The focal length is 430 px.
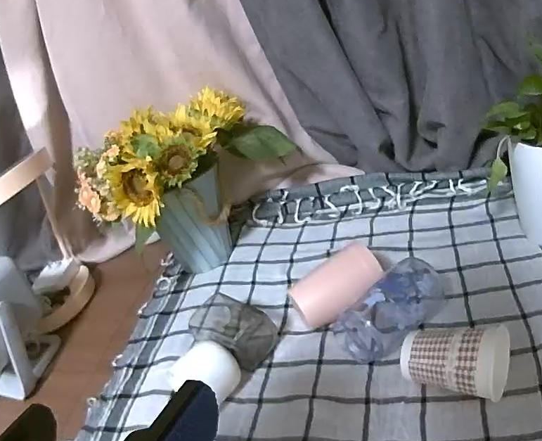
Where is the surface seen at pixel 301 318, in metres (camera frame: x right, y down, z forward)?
(0.037, 0.122, 0.535)

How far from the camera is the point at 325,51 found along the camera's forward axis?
1.972ft

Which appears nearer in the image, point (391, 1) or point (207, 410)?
point (207, 410)

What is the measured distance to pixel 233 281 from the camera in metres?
0.659

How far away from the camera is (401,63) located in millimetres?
614

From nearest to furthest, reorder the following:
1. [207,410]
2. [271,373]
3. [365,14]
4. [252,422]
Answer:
[207,410], [252,422], [271,373], [365,14]

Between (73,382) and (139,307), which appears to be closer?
(73,382)

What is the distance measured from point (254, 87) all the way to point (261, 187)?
18.2 cm

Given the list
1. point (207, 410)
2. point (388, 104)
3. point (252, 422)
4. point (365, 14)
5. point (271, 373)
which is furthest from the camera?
point (388, 104)

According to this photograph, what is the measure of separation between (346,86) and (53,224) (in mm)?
644

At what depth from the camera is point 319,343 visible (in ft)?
1.597

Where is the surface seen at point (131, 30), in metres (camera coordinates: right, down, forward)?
(-0.254, -0.320, 0.668)

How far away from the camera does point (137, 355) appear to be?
0.575m

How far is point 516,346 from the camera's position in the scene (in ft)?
1.252

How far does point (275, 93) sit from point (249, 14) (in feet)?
0.490

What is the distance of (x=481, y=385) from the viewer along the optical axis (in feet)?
1.040

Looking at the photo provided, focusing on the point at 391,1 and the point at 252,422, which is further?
the point at 391,1

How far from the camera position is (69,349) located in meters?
0.653

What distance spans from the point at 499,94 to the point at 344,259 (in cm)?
38.7

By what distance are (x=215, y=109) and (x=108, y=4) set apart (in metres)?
0.290

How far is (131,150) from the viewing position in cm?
57.4

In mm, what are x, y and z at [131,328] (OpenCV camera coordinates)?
(-228, 161, 649)

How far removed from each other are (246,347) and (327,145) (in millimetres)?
444
